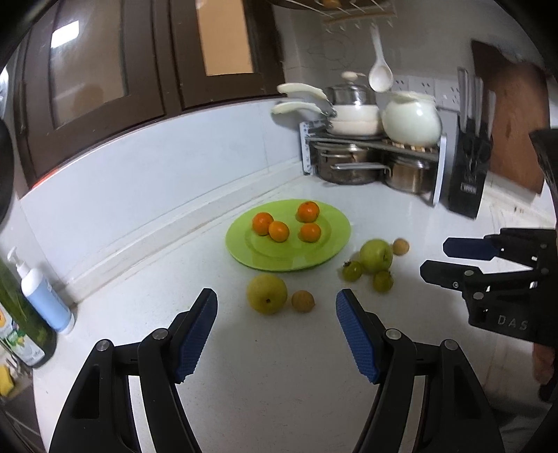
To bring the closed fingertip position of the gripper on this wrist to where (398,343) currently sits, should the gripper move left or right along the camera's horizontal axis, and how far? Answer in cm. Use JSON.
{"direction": "right", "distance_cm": 4.7}

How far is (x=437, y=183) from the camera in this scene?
36.5cm

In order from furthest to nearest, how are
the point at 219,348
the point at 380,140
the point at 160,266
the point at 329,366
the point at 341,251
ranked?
the point at 380,140 > the point at 160,266 > the point at 341,251 > the point at 219,348 > the point at 329,366

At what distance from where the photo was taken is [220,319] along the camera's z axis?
25.7 centimetres

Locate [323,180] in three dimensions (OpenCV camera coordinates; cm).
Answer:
(13.5, -16.5, 60.5)

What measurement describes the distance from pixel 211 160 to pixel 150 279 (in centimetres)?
28.2

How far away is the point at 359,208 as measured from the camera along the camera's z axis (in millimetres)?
446

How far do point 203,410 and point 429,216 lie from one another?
1.702ft

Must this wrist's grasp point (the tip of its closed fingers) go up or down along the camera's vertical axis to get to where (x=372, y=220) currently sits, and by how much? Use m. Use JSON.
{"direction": "up", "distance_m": 0.068}

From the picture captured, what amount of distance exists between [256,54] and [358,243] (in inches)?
23.60

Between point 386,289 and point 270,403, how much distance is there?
19.2 cm

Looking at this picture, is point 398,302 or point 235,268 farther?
point 235,268

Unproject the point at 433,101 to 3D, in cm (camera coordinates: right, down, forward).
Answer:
(34.7, -30.1, 30.9)

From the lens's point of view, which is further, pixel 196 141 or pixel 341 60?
pixel 341 60

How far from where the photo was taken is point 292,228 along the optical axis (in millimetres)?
403

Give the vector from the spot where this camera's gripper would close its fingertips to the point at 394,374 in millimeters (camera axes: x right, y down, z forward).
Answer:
(38, 10, -79)

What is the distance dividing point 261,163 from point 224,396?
0.520 m

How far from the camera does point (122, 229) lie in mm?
349

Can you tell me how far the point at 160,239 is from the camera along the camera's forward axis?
405 mm

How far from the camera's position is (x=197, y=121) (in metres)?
0.385

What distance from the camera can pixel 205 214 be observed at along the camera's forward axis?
46.5 centimetres

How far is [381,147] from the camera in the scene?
0.430 m

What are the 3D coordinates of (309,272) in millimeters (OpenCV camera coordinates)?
(48, 52, 308)

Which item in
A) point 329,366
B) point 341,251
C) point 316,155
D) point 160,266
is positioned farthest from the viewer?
point 316,155

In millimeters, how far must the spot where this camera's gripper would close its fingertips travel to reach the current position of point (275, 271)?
188

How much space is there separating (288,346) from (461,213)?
47.9cm

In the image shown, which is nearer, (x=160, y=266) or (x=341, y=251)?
(x=341, y=251)
